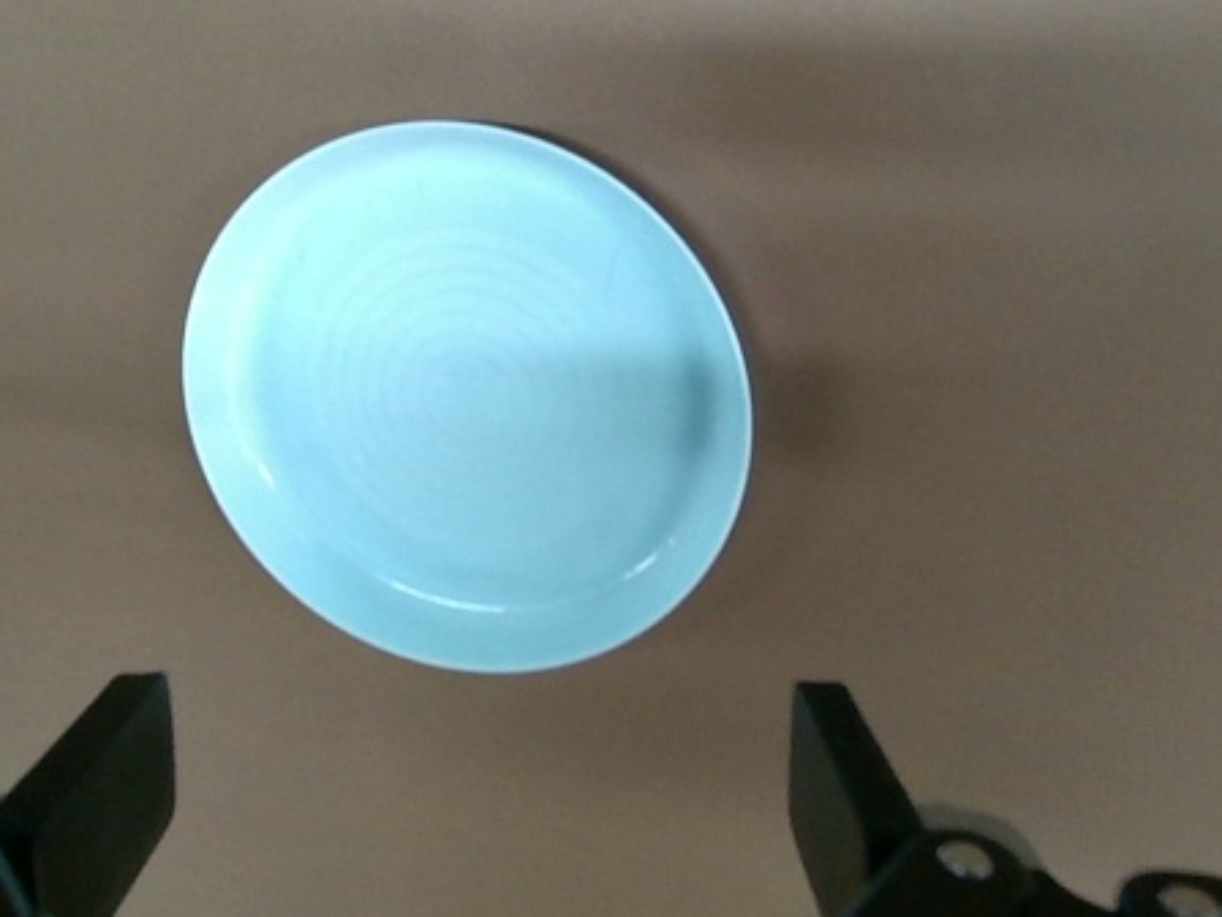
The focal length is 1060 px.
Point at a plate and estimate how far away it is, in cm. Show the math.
Pixel: (466, 376)
Edge pixels: (186, 397), (749, 397)
Size in pixels = 749 - 186 = 563 px
True size ≈ 18.6 cm
Depth = focal length · true size / size in pixels = 1060 · 18.6 / 563 = 35.0 cm
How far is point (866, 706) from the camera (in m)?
0.353
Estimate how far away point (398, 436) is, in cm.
35.5
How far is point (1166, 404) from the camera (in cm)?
30.3
